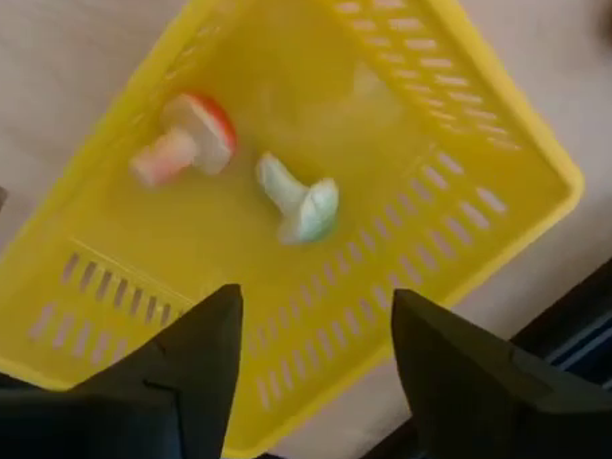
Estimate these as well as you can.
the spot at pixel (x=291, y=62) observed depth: 14.5cm
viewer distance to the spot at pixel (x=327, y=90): 15.2cm
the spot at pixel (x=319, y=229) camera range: 16.2cm
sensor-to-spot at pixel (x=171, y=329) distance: 7.7cm
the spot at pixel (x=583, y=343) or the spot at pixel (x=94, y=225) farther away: the spot at pixel (x=583, y=343)
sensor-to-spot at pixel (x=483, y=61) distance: 9.8cm
